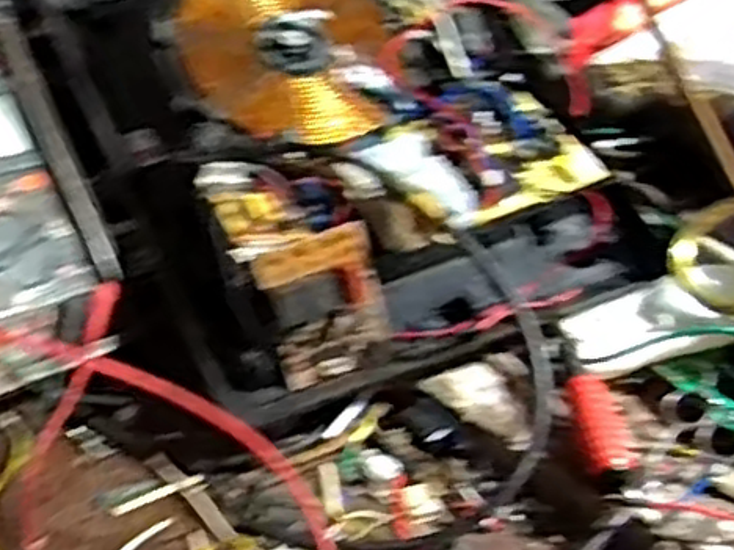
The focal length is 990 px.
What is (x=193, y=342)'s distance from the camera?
0.52m

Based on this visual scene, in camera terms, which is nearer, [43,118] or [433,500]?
[433,500]

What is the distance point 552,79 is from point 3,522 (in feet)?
1.37

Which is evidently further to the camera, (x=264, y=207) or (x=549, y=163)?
(x=549, y=163)

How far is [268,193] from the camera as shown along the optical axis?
536mm

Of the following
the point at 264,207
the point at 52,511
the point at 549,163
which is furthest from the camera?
the point at 549,163

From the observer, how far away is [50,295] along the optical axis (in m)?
0.53

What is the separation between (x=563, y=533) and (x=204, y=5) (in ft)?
1.21

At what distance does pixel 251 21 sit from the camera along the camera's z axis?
60.2 centimetres

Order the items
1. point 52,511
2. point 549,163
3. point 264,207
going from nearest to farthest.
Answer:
point 52,511 → point 264,207 → point 549,163

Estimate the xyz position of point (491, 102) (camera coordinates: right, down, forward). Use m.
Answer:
(0.078, -0.107, 0.617)

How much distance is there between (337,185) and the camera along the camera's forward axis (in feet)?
1.78

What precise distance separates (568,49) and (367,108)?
19.1 centimetres

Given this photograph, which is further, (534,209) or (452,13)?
(452,13)

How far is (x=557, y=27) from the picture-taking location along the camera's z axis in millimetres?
700

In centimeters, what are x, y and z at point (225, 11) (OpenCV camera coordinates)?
(-8.6, -15.9, 60.0)

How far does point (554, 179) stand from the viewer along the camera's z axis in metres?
0.59

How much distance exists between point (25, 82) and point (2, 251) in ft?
0.33

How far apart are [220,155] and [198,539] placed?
20.2cm

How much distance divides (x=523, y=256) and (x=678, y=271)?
8.9 centimetres

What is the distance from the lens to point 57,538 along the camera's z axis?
0.47 metres

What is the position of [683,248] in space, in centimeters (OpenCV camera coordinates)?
(17.4, -1.4, 54.2)

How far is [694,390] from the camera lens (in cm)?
51.0
